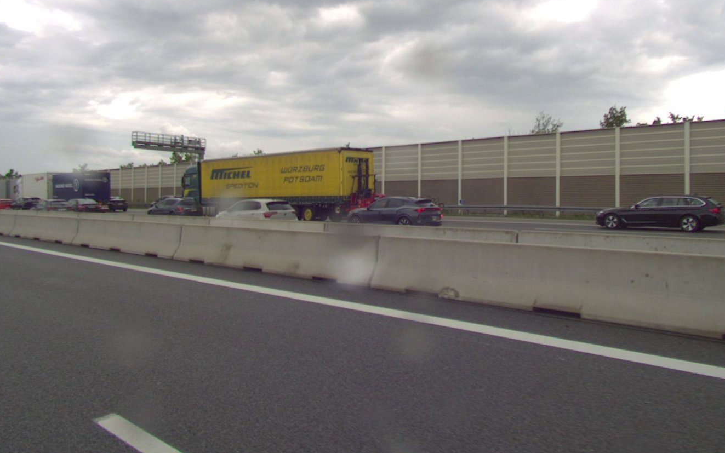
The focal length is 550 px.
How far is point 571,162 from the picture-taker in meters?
37.0

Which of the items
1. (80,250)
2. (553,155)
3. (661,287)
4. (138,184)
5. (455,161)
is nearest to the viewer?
(661,287)

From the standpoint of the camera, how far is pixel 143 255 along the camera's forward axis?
13483 mm

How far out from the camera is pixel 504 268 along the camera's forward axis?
281 inches

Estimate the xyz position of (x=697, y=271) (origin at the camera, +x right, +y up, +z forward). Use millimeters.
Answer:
(3489, -457, 5669)

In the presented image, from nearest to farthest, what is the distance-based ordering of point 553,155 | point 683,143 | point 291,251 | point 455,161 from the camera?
point 291,251
point 683,143
point 553,155
point 455,161

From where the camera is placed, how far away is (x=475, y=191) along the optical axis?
42.0m

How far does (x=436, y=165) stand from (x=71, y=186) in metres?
34.6

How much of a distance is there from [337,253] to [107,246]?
863 cm

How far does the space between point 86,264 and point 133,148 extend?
165 feet

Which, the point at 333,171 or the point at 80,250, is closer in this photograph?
the point at 80,250

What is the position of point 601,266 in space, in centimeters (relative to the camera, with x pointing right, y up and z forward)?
(277, -45, 631)

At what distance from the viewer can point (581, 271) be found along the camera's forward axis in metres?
6.43

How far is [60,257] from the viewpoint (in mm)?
13653

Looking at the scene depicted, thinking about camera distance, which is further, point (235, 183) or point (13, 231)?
point (235, 183)

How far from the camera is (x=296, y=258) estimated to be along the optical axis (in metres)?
9.89

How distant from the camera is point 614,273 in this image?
6.21 m

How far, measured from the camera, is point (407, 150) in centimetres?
4659

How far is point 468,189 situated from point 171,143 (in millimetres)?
35210

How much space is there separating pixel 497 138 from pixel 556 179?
5641 mm

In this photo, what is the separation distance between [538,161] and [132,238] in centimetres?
3101

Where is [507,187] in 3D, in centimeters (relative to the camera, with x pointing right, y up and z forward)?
(1077, 281, 4011)
